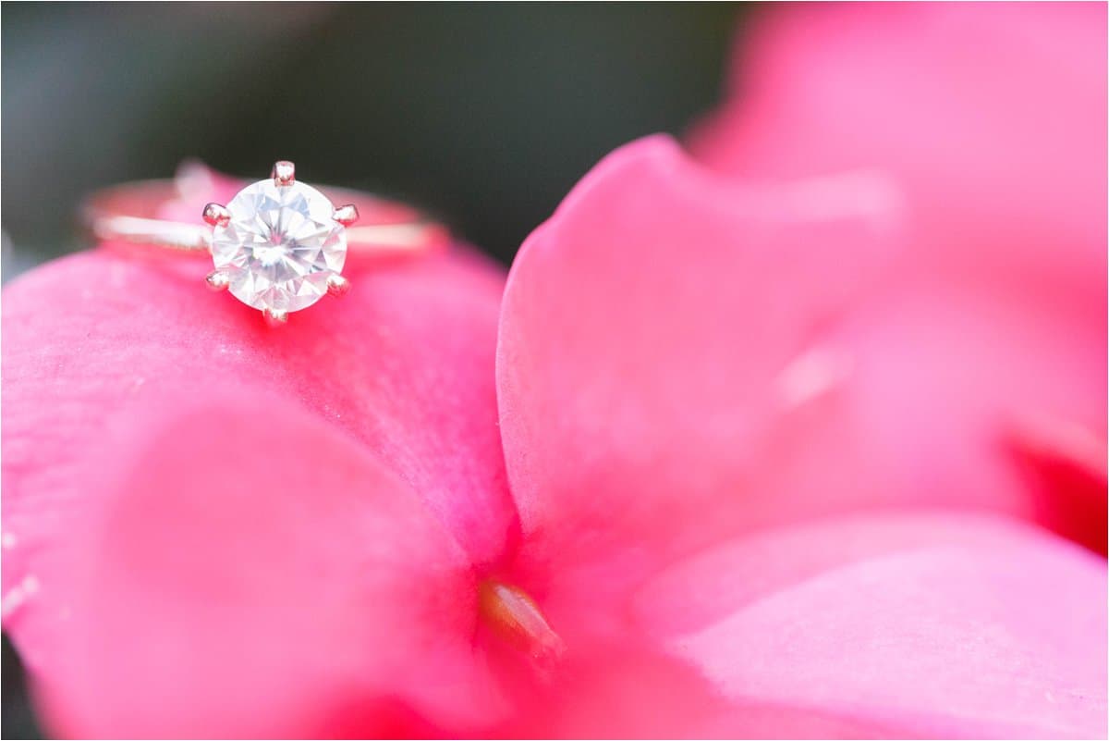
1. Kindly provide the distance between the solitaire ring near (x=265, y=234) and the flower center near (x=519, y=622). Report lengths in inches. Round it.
1in
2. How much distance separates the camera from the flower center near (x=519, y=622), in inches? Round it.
3in
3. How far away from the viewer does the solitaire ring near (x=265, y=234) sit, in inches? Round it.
4in
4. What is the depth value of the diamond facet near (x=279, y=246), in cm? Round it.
9cm
